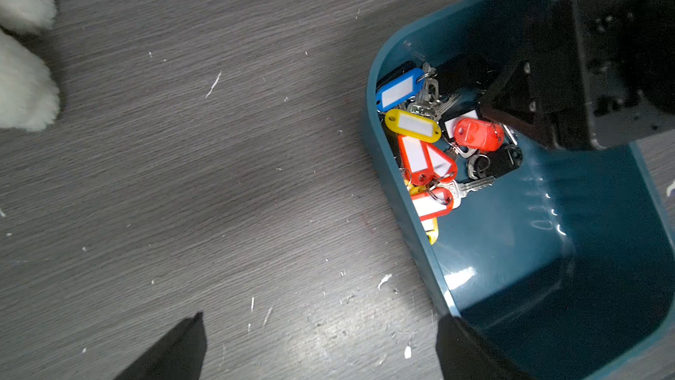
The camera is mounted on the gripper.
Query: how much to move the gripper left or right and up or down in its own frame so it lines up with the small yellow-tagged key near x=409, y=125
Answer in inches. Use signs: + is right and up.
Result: 3.1, 1.5
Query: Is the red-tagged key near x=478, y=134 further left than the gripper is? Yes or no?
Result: no
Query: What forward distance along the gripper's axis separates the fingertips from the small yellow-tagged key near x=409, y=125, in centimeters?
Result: 14.9
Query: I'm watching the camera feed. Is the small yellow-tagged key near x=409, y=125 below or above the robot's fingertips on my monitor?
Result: above
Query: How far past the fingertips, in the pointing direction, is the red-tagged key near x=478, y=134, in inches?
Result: 6.0
